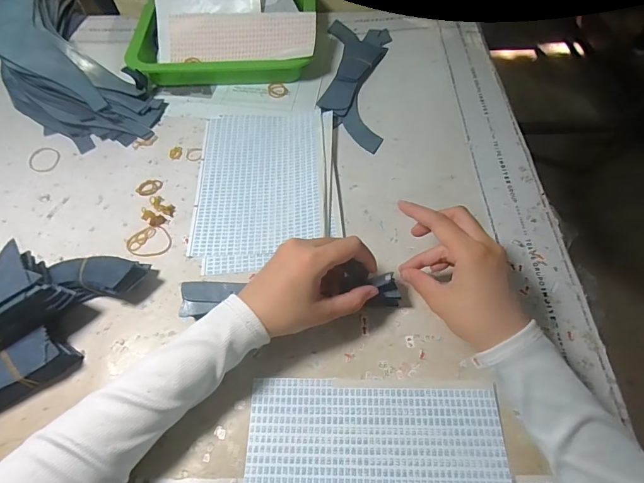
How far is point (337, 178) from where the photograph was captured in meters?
0.461

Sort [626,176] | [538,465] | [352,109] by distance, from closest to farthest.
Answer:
[538,465]
[352,109]
[626,176]

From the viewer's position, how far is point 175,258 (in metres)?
0.411

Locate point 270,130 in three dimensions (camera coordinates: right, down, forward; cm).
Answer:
(-6.6, -14.3, 50.3)

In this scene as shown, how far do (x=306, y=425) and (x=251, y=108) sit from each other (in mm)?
394

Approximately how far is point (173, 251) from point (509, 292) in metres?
0.323

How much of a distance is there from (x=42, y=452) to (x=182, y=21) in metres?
0.539

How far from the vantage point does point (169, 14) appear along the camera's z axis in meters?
0.552

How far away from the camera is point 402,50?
0.586 meters

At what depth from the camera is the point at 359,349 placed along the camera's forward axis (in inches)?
14.15

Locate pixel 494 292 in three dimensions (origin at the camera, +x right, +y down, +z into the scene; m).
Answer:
(0.127, 0.038, 0.290)

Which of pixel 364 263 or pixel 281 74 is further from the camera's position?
pixel 281 74

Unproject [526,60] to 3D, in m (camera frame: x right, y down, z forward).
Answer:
(1.082, -0.954, 2.075)

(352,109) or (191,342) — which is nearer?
(191,342)

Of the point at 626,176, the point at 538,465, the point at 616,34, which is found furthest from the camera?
the point at 616,34

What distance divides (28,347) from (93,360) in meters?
0.051

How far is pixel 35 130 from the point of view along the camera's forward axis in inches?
19.97

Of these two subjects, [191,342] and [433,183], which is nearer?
[191,342]

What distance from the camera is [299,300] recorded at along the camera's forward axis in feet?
1.009

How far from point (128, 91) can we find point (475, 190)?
465mm

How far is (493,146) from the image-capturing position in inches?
18.90

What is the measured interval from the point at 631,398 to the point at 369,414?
1.437 meters

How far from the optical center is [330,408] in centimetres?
32.9
